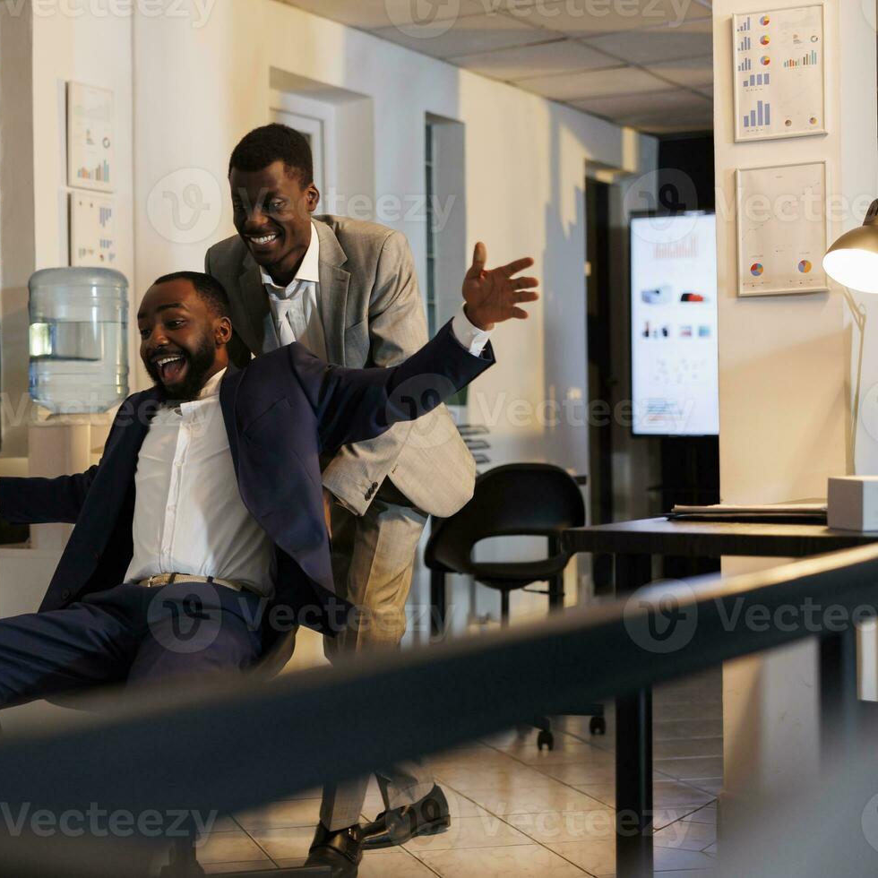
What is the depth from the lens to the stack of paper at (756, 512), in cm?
250.2
